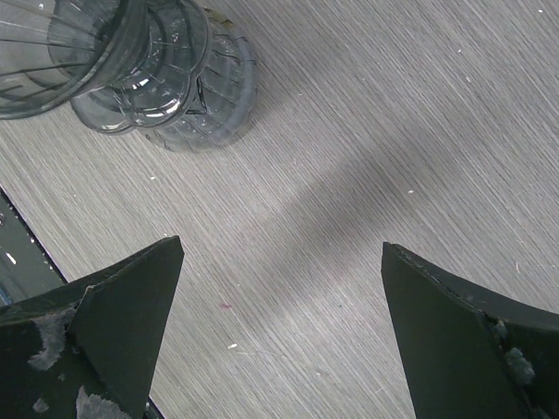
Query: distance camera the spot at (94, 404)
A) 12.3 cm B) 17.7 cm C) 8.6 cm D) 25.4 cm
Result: C
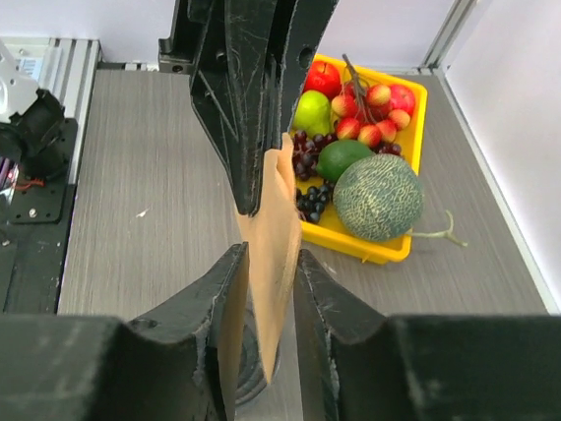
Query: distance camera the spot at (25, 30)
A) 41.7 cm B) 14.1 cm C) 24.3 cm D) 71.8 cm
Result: D
